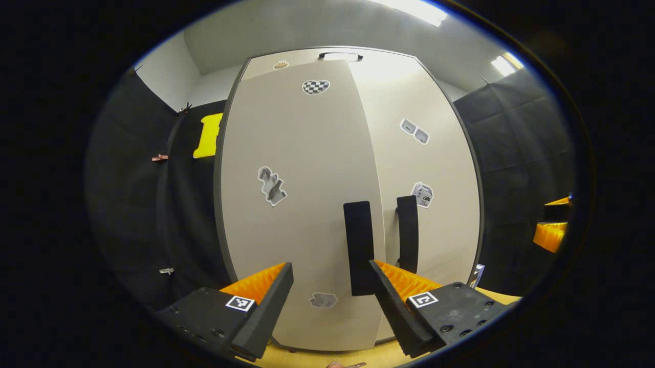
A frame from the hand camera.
[request] For this image, determine the depth of the spot at pixel (286, 188).
A) 20.6 centimetres B) 13.1 centimetres C) 32.3 centimetres
[reply] A
[request] Can you tell if the tall pale cabinet at (353, 153) is more than 10 centimetres away from the camera?
A) Yes B) No
[reply] A
[request] Which of the spot at pixel (239, 75) and the spot at pixel (234, 137) is the camera farther from?
A) the spot at pixel (234, 137) B) the spot at pixel (239, 75)
[reply] B
[request] What's the z-distance of the spot at pixel (340, 99) from the camera?
A) 21.5 centimetres B) 11.4 centimetres
[reply] A
[request] Find the distance between the spot at pixel (223, 149) and the tall pale cabinet at (353, 153).
A) 20.9 centimetres B) 76.2 centimetres C) 39.9 centimetres D) 11.0 centimetres
[reply] A
[request] How long would a straight line from the spot at pixel (234, 137) to the spot at pixel (235, 178) be?
A) 8.1 centimetres B) 1.9 centimetres C) 0.9 centimetres D) 3.9 centimetres
[reply] A
